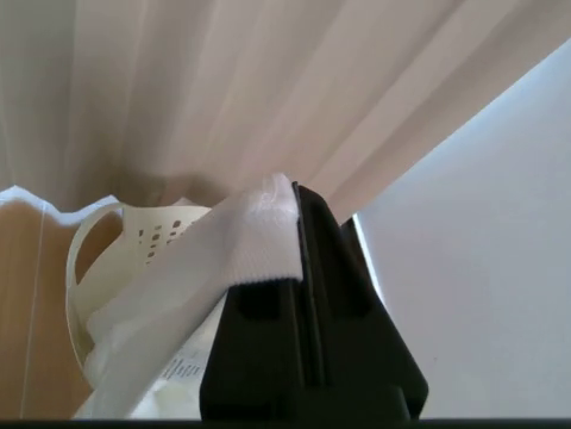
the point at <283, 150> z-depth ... 35.7 inches
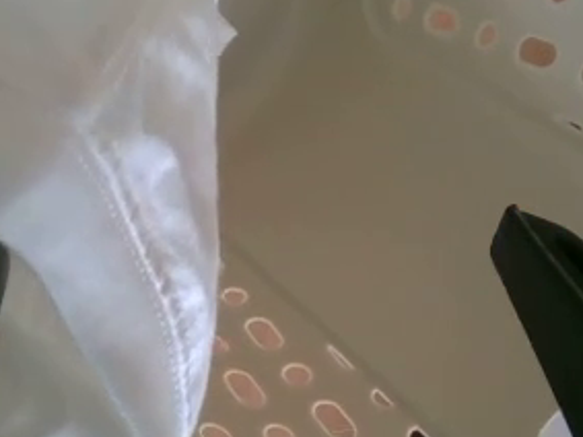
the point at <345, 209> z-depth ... 16.4 inches
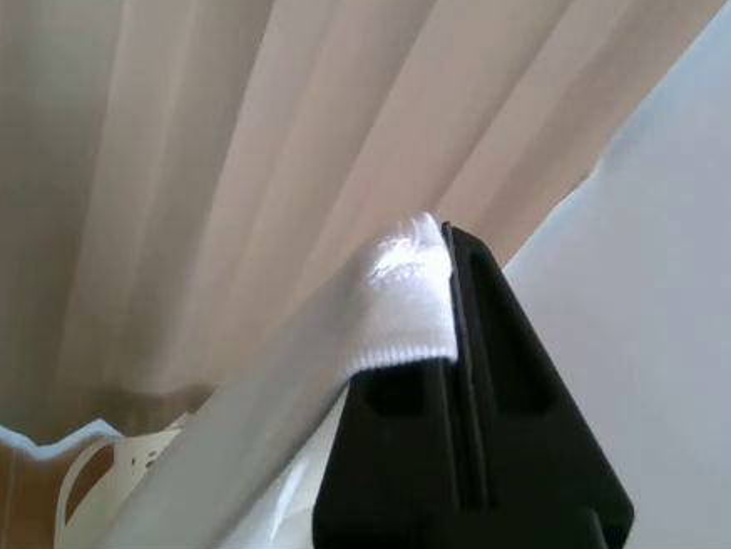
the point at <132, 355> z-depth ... 42.8 inches
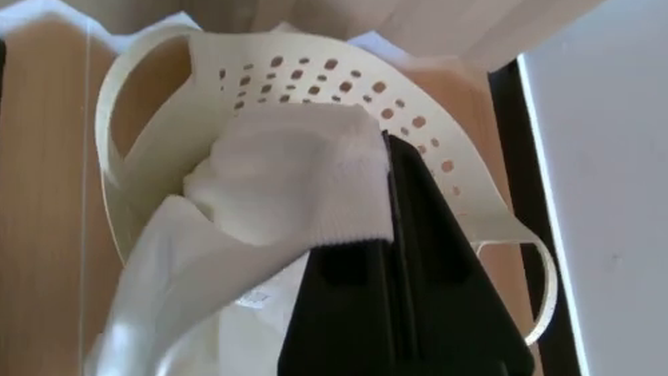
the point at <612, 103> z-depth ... 29.9 inches
